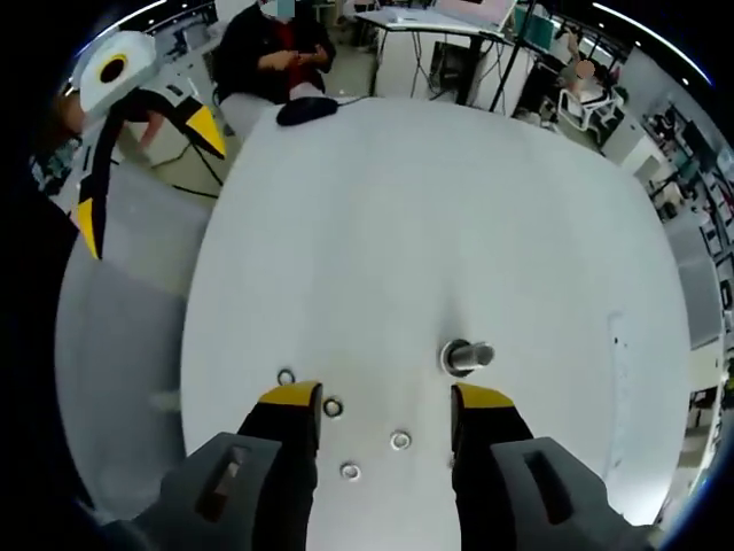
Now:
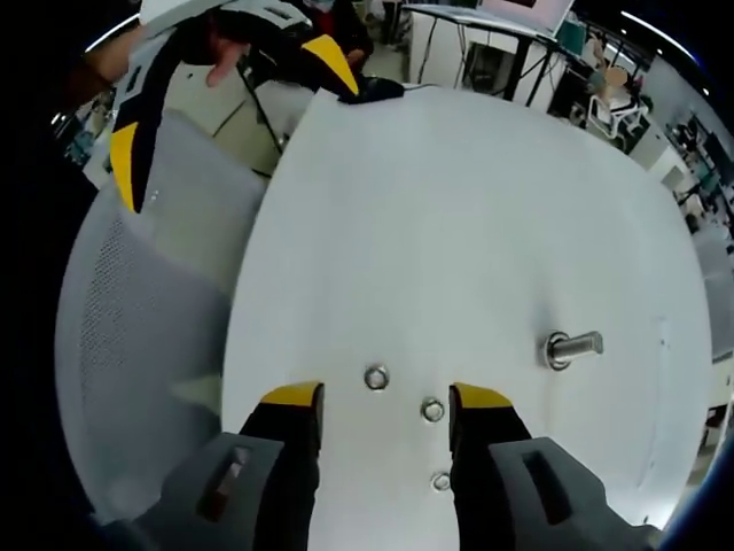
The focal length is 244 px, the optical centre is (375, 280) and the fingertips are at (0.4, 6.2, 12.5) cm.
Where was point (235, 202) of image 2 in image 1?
[184, 228]
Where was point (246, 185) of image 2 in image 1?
[190, 213]
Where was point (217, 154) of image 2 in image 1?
[162, 190]
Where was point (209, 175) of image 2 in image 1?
[159, 209]
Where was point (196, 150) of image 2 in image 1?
[144, 191]
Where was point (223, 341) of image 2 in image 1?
[182, 350]
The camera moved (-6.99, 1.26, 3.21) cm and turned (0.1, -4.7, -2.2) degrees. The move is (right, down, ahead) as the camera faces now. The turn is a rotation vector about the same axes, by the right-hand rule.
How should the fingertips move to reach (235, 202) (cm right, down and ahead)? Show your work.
Same point in image 1: (184, 228)
Lens distortion: too large to triangulate
Estimated depth ≈ 22.8 cm
Right of the camera ≈ -15.5 cm
Down from the camera ≈ -8.7 cm
Offset = (right, down, depth) - fingertips = (-15.5, -8.7, 22.8) - (0.4, 6.2, 12.5) = (-15.9, -14.9, 10.3) cm
Would the fingertips close on that exact spot? no
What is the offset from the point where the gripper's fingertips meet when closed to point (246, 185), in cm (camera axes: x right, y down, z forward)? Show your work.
Same point in image 1: (190, 213)
Lens distortion: too large to triangulate
Estimated depth ≈ 23.7 cm
Right of the camera ≈ -15.0 cm
Down from the camera ≈ -11.0 cm
Offset = (right, down, depth) - fingertips = (-15.0, -11.0, 23.7) - (0.4, 6.2, 12.5) = (-15.4, -17.2, 11.2) cm
Would the fingertips close on that exact spot? no
